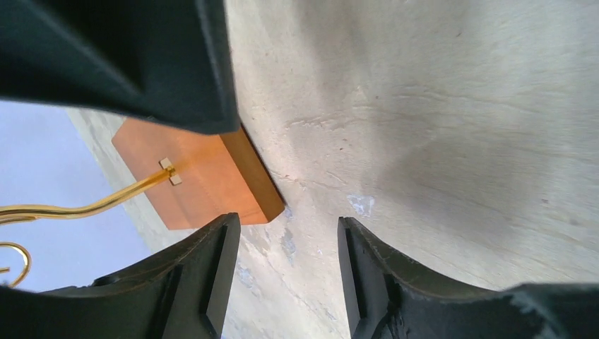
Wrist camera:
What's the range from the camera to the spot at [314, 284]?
238 mm
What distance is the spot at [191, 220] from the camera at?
284 mm
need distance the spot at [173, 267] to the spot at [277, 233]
154 mm
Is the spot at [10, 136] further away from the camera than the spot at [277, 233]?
yes
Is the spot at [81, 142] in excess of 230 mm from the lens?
yes
